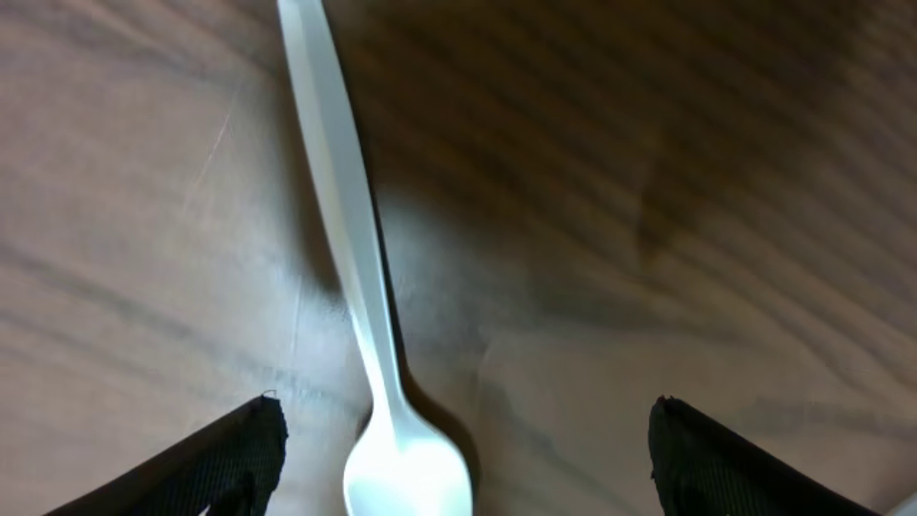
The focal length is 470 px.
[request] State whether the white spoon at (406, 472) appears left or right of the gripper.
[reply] It's left for the white spoon at (406, 472).
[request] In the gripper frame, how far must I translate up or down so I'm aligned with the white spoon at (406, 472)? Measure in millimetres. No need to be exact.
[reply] Jog 53 millimetres down.
